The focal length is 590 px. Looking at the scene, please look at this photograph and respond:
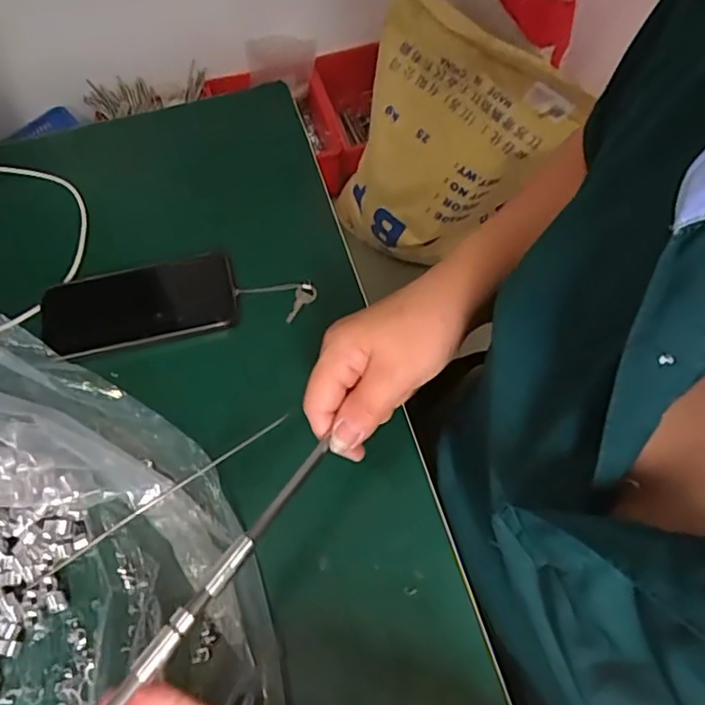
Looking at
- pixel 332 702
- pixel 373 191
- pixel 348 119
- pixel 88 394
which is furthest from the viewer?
pixel 348 119

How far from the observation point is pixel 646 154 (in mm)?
244

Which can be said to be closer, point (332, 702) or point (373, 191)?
point (332, 702)

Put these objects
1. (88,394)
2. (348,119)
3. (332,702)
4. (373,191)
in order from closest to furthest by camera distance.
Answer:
(332,702), (88,394), (373,191), (348,119)

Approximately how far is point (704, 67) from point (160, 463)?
1.199 ft

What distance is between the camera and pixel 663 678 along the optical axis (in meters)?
0.198

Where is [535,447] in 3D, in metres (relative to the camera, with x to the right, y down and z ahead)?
(0.073, 0.039, 0.248)

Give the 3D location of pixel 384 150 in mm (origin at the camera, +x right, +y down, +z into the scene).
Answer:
(60, -408, 1211)

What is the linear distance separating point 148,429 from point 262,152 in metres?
0.345

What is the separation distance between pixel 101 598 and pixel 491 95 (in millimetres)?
1019

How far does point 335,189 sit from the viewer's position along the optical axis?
1.461m

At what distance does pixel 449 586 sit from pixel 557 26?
3.404ft

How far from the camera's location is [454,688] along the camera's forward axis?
0.336 meters

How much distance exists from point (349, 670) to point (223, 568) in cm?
10.6

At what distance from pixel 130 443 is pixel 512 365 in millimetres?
273

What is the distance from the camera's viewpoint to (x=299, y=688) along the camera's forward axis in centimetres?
33.3

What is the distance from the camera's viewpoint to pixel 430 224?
1219mm

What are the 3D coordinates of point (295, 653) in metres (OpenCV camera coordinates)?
(-0.035, 0.178, 0.344)

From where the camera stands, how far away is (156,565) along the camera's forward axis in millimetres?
361

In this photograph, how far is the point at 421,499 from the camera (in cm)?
39.8

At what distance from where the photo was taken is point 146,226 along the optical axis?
1.983 feet

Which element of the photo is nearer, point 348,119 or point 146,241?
point 146,241

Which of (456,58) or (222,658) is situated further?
(456,58)
